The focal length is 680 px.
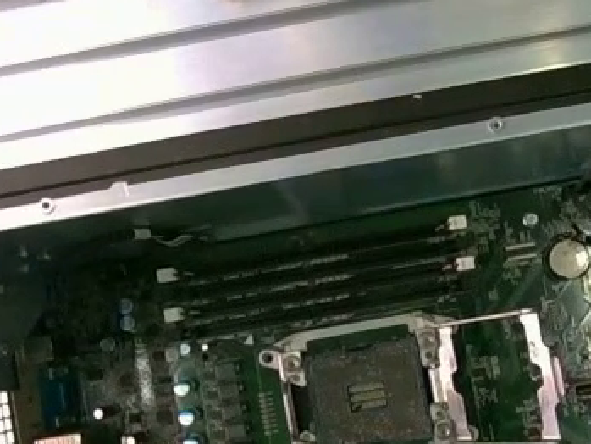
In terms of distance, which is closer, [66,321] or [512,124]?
[512,124]

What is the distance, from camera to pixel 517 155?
246 millimetres

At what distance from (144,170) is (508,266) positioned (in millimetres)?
203

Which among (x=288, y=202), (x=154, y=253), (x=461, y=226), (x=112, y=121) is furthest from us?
(x=112, y=121)

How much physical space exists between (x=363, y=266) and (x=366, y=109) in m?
0.151

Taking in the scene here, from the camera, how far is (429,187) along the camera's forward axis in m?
0.300

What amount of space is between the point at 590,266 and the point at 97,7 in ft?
1.006

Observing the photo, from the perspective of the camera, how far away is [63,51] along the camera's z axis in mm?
400

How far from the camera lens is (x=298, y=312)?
345mm

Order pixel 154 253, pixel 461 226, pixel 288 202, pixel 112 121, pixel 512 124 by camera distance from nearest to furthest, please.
pixel 512 124
pixel 288 202
pixel 461 226
pixel 154 253
pixel 112 121

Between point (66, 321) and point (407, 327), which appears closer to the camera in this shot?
point (407, 327)

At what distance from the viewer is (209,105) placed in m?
0.382

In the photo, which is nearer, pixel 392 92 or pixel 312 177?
pixel 312 177

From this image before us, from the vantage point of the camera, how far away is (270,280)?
1.146ft

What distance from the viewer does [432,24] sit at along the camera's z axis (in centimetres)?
37.7

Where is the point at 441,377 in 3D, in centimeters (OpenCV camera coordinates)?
(7.2, 7.7, 32.4)

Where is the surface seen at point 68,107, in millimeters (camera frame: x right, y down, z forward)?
(-125, -63, 393)

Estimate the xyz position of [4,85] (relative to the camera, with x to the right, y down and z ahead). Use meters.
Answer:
(-0.161, -0.075, 0.399)

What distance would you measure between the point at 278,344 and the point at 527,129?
0.189 m

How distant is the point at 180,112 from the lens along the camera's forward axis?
1.259 feet

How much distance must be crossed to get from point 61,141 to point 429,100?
0.824ft

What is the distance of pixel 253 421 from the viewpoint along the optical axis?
1.114 ft

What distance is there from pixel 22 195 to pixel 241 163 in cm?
6.7
